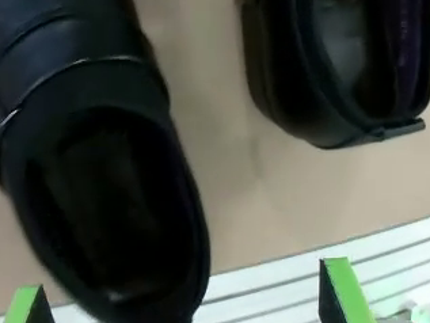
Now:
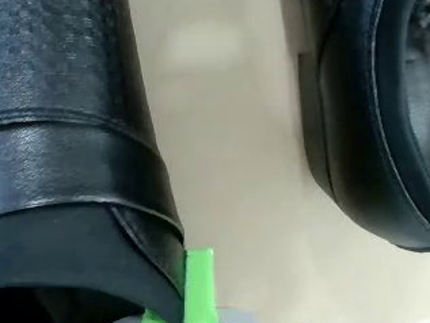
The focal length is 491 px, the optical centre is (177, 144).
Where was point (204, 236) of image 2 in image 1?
hidden
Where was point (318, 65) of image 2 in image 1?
[256, 9]
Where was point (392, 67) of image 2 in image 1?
[308, 0]
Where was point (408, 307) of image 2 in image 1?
[343, 224]
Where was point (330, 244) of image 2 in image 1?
[272, 163]
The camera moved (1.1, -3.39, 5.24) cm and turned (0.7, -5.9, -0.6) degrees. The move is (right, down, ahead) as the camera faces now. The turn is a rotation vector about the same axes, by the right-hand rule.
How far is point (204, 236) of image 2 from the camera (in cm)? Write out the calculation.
Match in image 1: hidden, so can't triangulate
Estimated depth ≈ 22.0 cm
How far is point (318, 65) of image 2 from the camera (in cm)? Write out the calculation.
Match in image 1: (256, 9)
Lens distortion: too large to triangulate
Estimated depth ≈ 17.9 cm
